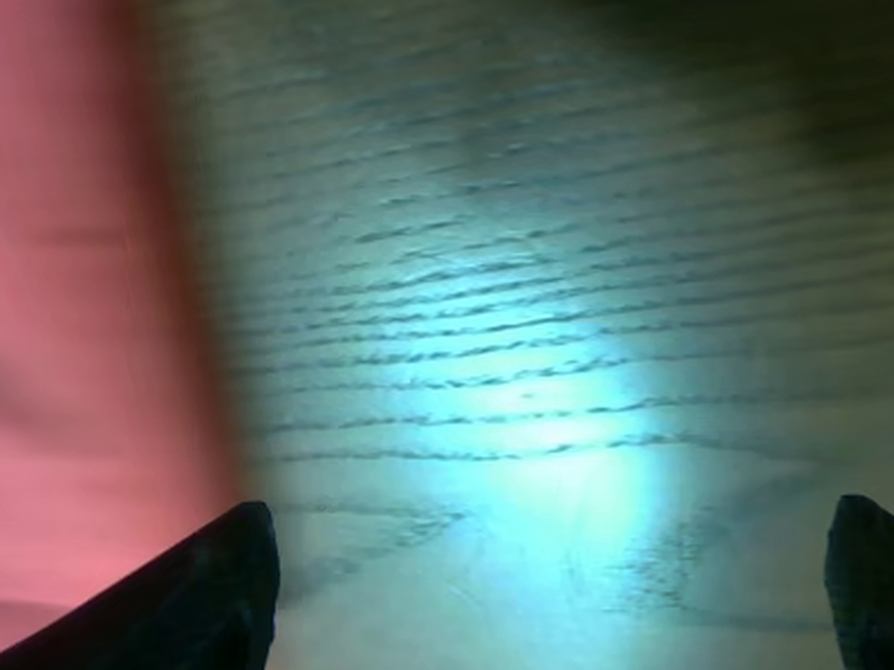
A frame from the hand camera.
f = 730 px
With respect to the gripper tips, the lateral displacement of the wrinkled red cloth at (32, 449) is 13 cm left.
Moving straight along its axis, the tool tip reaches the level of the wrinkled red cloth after 7 cm.
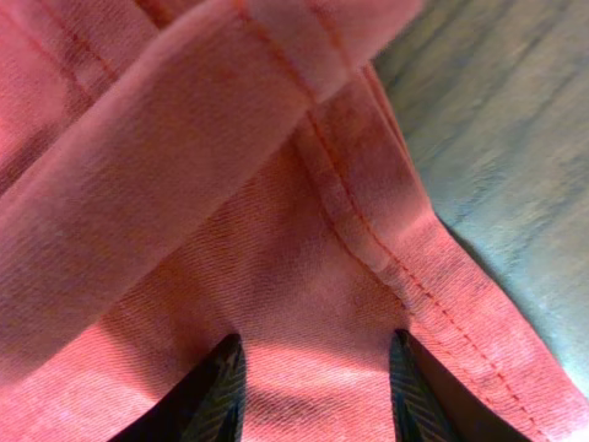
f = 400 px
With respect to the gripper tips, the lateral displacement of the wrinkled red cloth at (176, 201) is 3 cm left.
